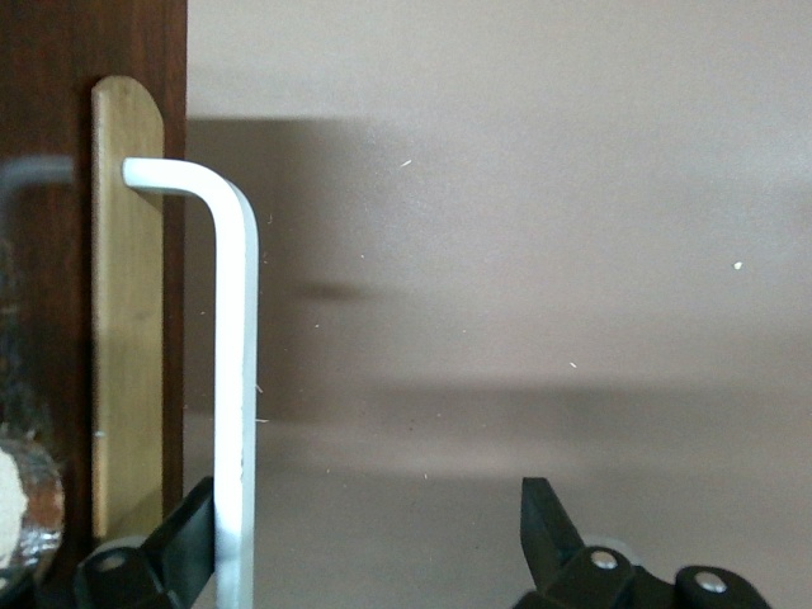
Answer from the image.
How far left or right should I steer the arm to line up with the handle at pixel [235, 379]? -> left: 0.035 m
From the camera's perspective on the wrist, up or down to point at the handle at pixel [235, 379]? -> up
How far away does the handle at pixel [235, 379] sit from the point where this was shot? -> 0.128 m
